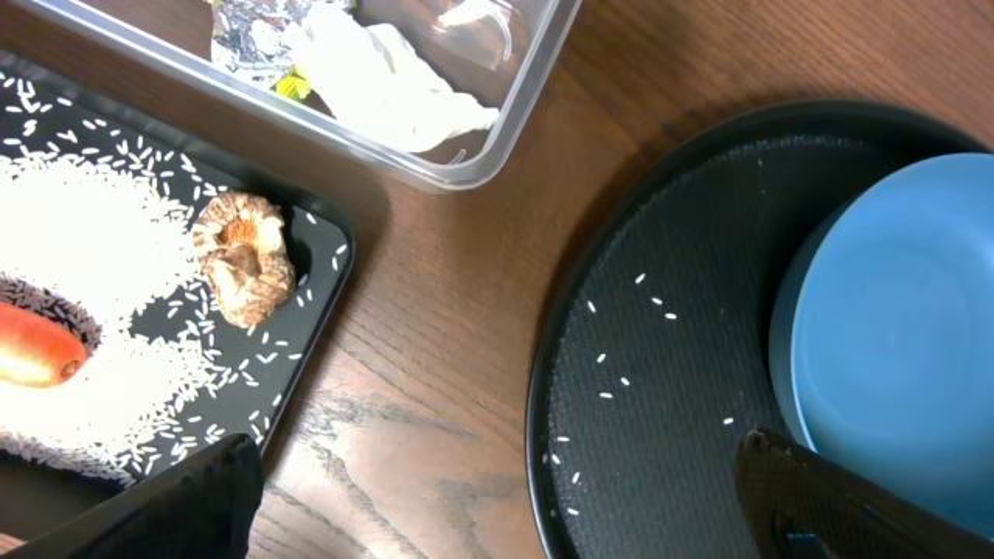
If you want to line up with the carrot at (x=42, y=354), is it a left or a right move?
Left
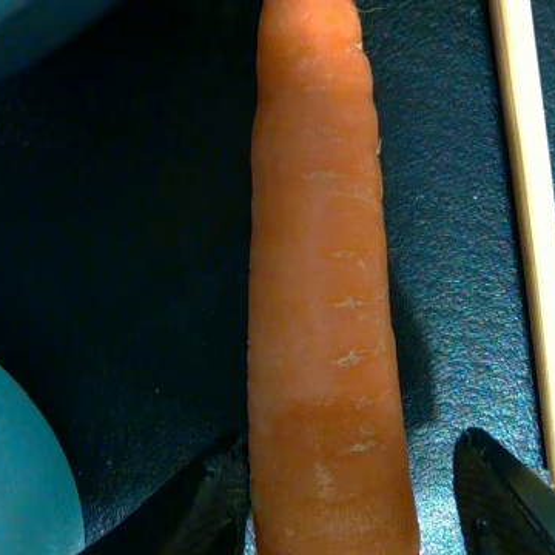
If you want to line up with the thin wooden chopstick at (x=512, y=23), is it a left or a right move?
Right
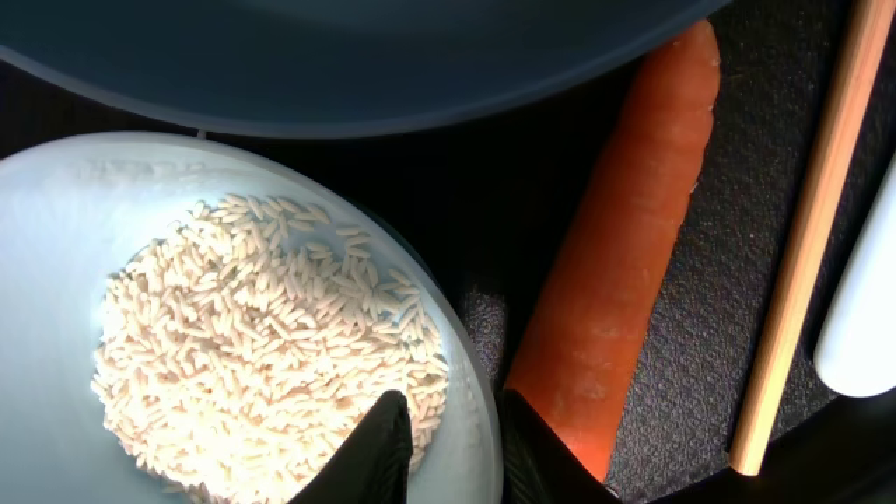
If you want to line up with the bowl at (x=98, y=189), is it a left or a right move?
Left
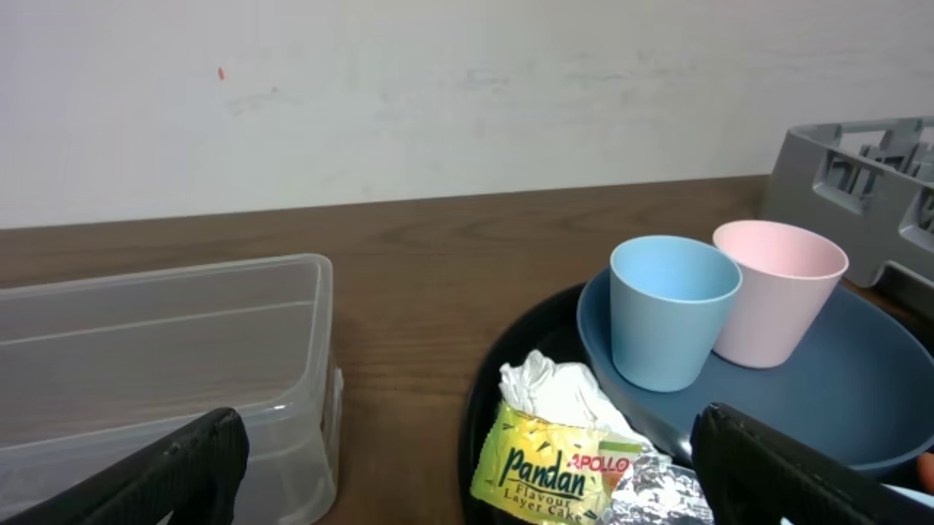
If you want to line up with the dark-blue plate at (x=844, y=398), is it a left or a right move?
Right
